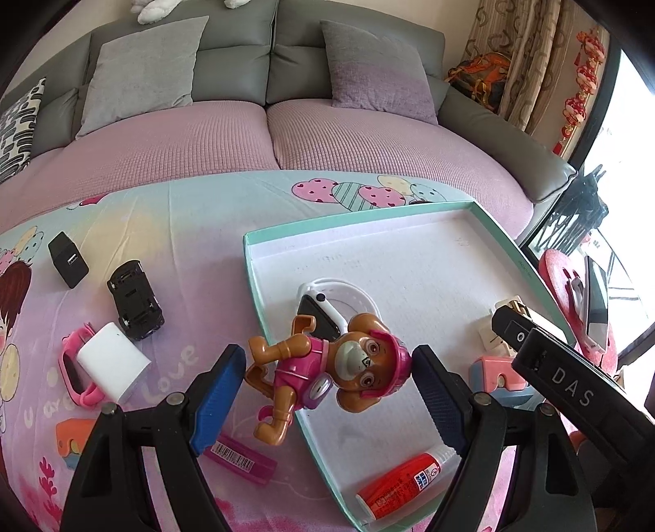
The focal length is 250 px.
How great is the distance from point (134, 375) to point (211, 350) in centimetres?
6.0

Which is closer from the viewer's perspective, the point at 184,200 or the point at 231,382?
the point at 231,382

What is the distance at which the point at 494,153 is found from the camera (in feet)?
2.180

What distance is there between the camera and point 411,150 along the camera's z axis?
1.500ft

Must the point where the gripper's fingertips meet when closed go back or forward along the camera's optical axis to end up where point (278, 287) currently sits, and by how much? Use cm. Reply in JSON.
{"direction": "forward", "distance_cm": 6.7}

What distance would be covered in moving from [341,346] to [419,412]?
0.098 metres

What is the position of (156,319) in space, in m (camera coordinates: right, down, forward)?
(-0.117, 0.026, 0.143)

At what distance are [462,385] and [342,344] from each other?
5.4 cm

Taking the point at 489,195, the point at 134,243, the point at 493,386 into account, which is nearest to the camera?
the point at 493,386

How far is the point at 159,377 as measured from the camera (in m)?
0.139

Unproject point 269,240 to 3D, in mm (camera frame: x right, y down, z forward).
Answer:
(-47, -34, 203)

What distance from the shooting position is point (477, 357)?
0.183m

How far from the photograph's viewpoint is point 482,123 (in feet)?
2.307

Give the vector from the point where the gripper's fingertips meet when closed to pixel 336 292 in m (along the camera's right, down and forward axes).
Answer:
(0.008, -0.027, 0.060)

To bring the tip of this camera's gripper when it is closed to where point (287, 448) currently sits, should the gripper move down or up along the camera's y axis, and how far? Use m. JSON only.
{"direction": "down", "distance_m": 0.069}

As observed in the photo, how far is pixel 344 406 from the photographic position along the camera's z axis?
4.38 inches

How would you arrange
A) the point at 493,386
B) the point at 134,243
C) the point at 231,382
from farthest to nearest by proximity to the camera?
1. the point at 134,243
2. the point at 493,386
3. the point at 231,382

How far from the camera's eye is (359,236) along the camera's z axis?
0.245 m

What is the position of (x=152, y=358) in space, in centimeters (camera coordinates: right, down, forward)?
(-12.6, 5.6, 14.5)

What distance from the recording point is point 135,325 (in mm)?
136

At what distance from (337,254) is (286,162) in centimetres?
27.1

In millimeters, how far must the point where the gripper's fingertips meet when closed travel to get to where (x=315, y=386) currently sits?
33

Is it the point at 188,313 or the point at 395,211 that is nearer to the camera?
the point at 188,313

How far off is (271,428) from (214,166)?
1.241 feet

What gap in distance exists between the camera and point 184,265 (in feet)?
0.642

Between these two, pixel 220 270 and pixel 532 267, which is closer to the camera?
pixel 220 270

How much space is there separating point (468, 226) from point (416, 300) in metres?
0.168
